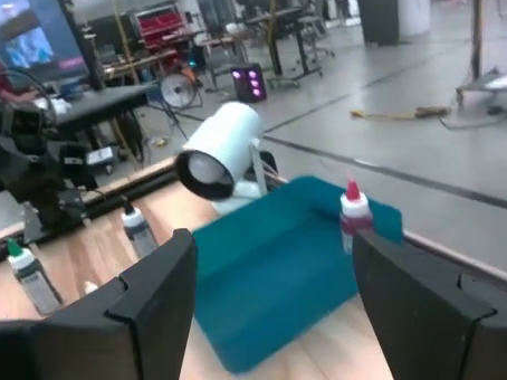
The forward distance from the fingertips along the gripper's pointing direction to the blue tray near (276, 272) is 30.3 centimeters.
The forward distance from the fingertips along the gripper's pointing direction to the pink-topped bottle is 26.2 centimeters.
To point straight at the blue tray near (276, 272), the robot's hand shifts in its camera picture down.
